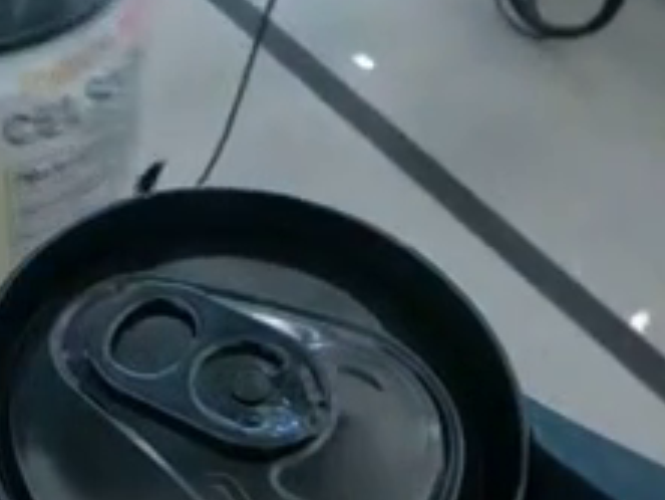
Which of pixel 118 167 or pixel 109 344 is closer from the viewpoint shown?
pixel 109 344

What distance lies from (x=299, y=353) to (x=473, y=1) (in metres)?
2.204

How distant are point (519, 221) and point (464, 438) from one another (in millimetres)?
1708

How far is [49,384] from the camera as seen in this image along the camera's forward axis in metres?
0.093

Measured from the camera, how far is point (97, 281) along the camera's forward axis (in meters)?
0.103

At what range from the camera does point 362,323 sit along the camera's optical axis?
0.107 meters

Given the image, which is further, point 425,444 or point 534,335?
point 534,335

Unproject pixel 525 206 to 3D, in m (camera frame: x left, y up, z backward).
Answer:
(-0.327, 0.075, -1.813)

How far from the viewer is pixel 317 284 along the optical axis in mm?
111

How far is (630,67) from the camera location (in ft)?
7.027

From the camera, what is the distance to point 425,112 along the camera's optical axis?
1.941m

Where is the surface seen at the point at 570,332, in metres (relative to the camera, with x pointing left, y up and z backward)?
(-0.363, -0.132, -1.633)

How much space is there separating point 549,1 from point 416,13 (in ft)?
0.969

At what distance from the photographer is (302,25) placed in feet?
6.769

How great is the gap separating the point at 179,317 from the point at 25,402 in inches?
0.74

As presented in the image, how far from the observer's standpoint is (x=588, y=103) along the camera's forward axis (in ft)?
6.677

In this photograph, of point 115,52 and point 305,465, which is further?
point 115,52

